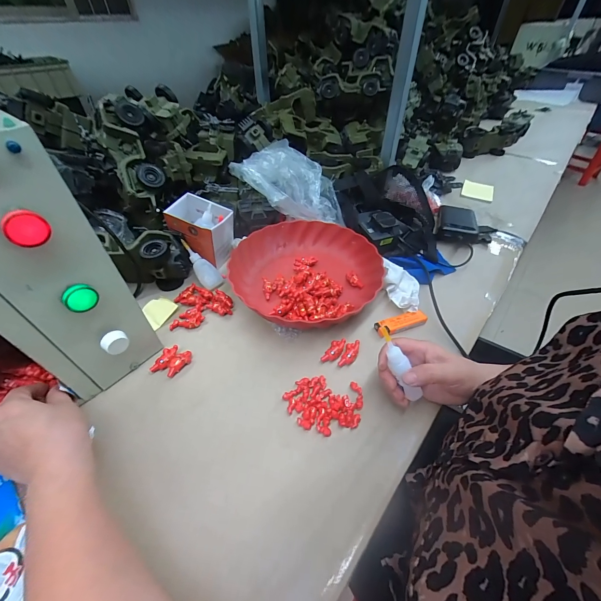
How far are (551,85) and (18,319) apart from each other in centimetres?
276.4

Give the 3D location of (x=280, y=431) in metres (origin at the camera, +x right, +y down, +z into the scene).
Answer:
(-0.023, 0.151, 0.326)

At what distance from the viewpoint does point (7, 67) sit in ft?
5.71

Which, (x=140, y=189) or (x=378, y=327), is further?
(x=140, y=189)

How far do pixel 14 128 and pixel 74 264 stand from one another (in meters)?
0.11

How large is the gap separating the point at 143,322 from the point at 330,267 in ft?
1.03

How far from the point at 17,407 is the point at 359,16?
1.23m

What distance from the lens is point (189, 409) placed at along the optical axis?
33.9 cm

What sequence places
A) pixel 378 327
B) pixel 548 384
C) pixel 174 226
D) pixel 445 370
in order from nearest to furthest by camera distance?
pixel 548 384 < pixel 445 370 < pixel 378 327 < pixel 174 226

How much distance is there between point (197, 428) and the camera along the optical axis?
31.9cm

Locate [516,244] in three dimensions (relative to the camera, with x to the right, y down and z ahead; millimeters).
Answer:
(470, -121, 614)

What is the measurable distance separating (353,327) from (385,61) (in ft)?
2.78

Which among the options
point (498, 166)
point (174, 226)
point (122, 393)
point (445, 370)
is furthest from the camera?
point (498, 166)

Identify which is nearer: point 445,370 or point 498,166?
point 445,370

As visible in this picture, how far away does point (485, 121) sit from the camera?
1.34 metres

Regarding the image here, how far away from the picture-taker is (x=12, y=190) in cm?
21.3

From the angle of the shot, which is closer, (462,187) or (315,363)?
(315,363)

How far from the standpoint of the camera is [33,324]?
26.5 centimetres

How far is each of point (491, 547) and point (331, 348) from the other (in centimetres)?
24.6

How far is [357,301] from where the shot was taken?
0.47 m

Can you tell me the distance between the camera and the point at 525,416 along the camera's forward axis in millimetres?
215

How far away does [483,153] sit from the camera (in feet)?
3.30

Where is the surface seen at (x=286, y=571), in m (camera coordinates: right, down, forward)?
(-0.013, 0.240, 0.250)
